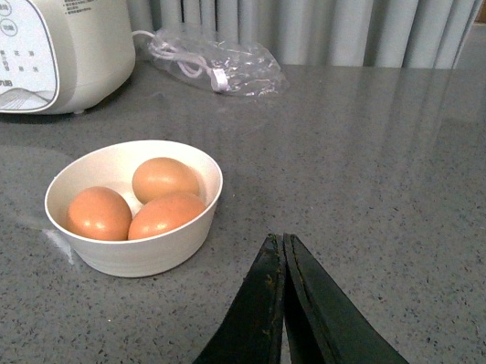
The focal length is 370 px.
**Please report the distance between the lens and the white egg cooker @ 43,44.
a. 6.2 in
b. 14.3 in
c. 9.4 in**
b.

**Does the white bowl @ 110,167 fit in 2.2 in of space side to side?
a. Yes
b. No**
b.

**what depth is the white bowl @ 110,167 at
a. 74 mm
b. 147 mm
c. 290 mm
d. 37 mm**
c.

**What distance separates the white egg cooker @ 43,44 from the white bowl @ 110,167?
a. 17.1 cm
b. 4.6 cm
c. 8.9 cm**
a.

